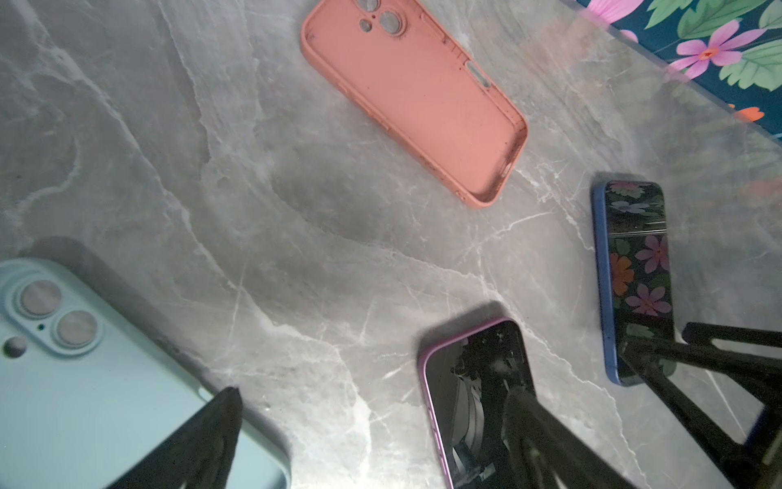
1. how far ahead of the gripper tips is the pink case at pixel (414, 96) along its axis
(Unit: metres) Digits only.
0.133
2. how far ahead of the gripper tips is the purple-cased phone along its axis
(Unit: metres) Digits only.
0.046
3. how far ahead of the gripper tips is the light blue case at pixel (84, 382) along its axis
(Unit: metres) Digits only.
0.019
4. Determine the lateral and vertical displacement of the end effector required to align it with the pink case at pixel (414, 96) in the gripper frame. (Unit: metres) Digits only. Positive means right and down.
(0.027, -0.090)
